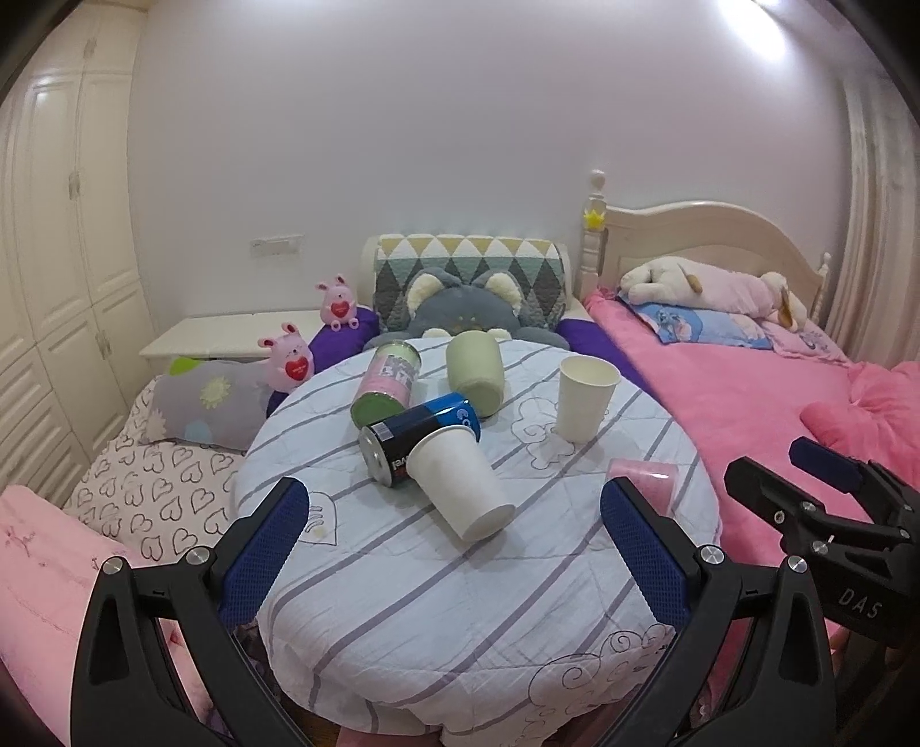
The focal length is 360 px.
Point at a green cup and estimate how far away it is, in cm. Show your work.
Position in the image: (474, 356)
Opposite edges: (448, 377), (504, 371)
Size in the image = sqrt((504 - 448)^2 + (377 - 371)^2) = 56 px
Physical size: about 6.8 cm
Depth = focal length * physical size / size in the image = 360 * 6.8 / 56 = 43.7 cm
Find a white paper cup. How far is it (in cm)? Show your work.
Position in the image: (448, 465)
Opposite edges: (429, 434), (488, 536)
Size in the image = sqrt((488 - 429)^2 + (536 - 434)^2) = 118 px
Physical size: about 9.9 cm
Depth = focal length * physical size / size in the image = 360 * 9.9 / 118 = 30.2 cm
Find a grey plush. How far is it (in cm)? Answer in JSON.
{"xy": [461, 307], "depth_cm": 103.3}
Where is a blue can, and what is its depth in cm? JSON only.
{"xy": [384, 442], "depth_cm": 30.6}
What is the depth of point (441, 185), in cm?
113.9
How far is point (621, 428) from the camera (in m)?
0.407
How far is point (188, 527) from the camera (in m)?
0.658
